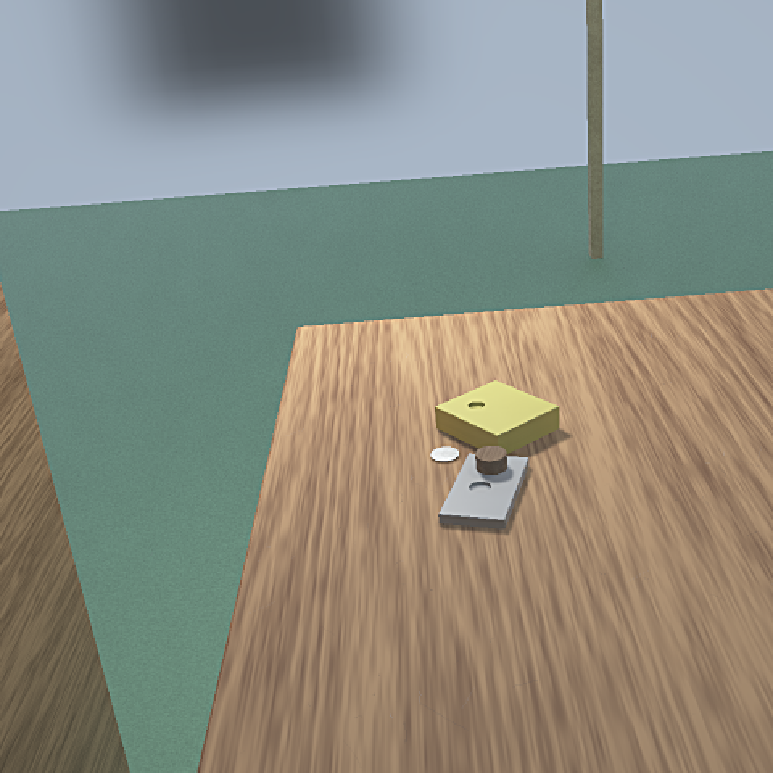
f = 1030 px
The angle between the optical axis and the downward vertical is 65°.
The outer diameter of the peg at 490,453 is 2.5 cm.
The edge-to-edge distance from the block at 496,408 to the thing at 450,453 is 1.5 cm.
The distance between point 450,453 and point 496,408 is 6.0 cm.
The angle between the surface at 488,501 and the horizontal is 1°.
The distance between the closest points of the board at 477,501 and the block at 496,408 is 0.9 cm.
